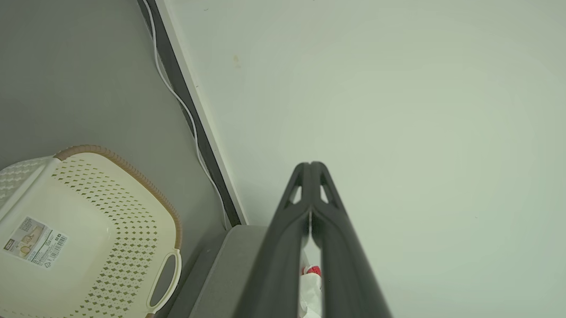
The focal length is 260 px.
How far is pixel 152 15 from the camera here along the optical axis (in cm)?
56.1

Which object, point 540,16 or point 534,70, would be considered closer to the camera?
point 540,16

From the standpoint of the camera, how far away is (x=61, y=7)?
420mm

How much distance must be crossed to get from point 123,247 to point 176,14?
1.589 feet

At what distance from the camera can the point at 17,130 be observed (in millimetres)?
369

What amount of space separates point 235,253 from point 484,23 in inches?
28.79

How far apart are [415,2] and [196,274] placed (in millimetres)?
768

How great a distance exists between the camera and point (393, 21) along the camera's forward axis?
0.47 metres

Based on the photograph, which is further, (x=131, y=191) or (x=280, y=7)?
(x=280, y=7)

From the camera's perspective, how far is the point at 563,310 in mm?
848

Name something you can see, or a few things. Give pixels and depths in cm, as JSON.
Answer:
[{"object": "basket", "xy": [67, 249], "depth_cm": 42.5}]

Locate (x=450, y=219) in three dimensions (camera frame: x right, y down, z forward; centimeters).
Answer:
(50.4, 18.5, 73.6)

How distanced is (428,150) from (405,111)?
0.13m

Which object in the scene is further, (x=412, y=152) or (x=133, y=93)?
(x=412, y=152)

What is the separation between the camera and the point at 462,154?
0.60 m

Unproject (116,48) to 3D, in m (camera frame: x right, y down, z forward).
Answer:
(-0.329, -0.220, 0.521)

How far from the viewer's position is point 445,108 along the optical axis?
21.53 inches

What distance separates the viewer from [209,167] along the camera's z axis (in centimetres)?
80.1
